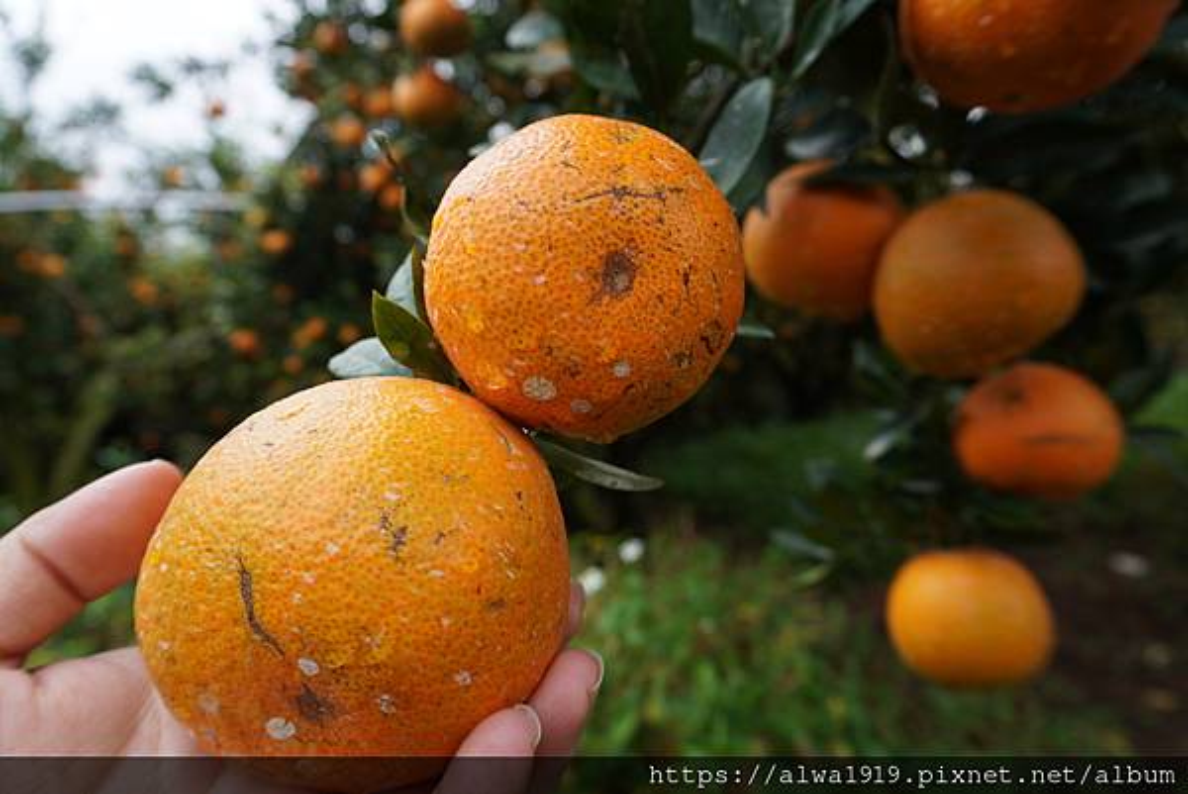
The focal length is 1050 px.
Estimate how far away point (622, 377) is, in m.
0.19
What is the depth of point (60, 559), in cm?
26.4
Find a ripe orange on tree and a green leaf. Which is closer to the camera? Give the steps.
Ripe orange on tree: pixel (355, 581), depth ≈ 17.7 cm
Green leaf: pixel (594, 470), depth ≈ 21.8 cm
Comparison: 17.7 < 21.8
Closer to the camera: ripe orange on tree
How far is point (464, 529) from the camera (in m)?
0.18
